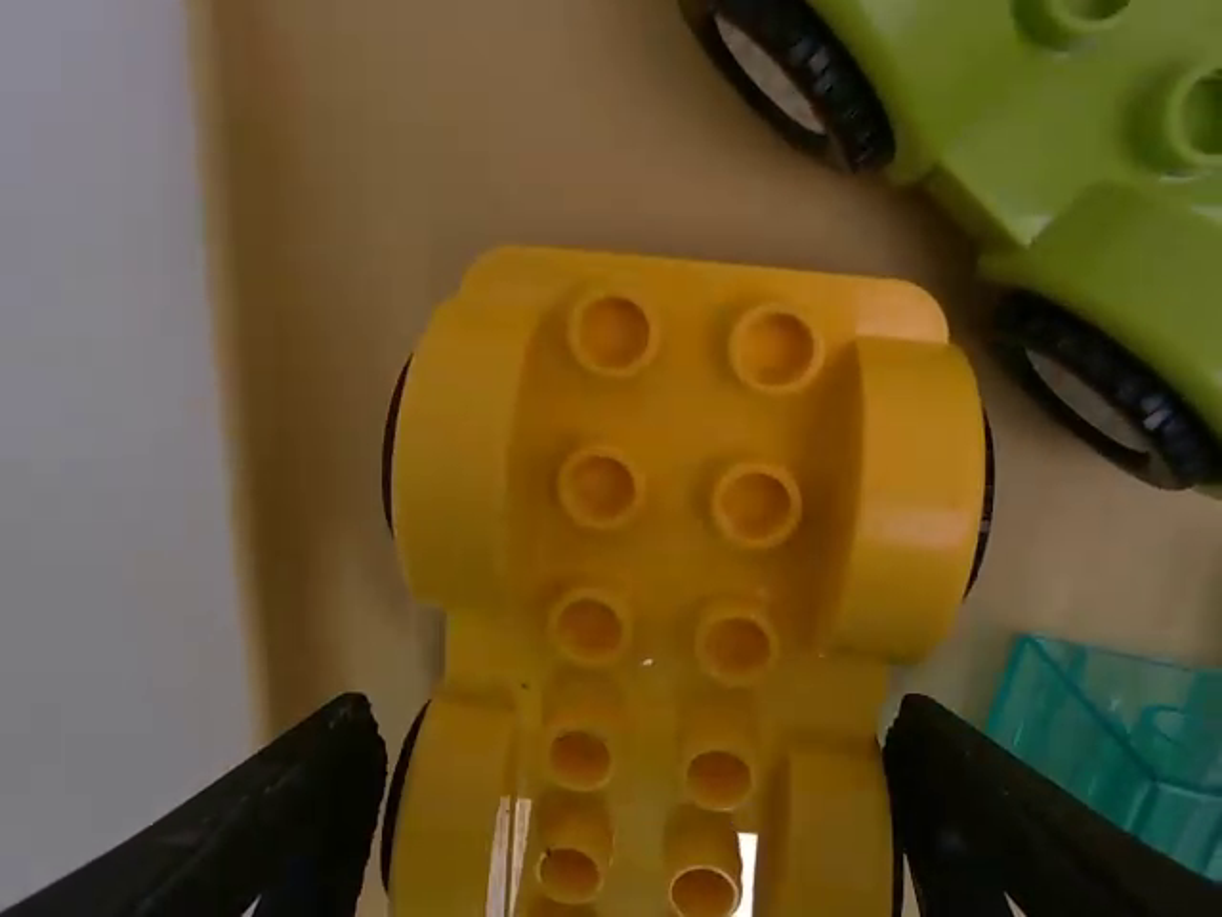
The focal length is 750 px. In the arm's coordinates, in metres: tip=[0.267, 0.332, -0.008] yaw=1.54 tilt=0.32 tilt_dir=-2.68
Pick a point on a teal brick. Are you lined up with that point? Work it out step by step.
Teal brick: at (1117, 734)
Going straight down, the gripper lands at: (631, 736)
Gap right in the picture ≈ 0.061 m
Gap up in the picture ≈ 0.001 m
Picture right, in the arm's axes = (cos(yaw), sin(yaw)) = (cos(1.54), sin(1.54)) = (0.031, 1.000)
Picture up, in the arm's axes = (-sin(yaw), cos(yaw)) = (-1.000, 0.031)
Move = gap right × picture right + gap up × picture up = 0.061 × (0.031, 1.000) + 0.001 × (-1.000, 0.031) = (0.001, 0.061) m
Goal = tip + move = (0.267, 0.332) + (0.001, 0.061) = (0.268, 0.393) m
Distance to move = √(0.001² + 0.061²) = 0.061 m
Lined up (within 0.02 m)? 0.061 ≥ 0.02, so no
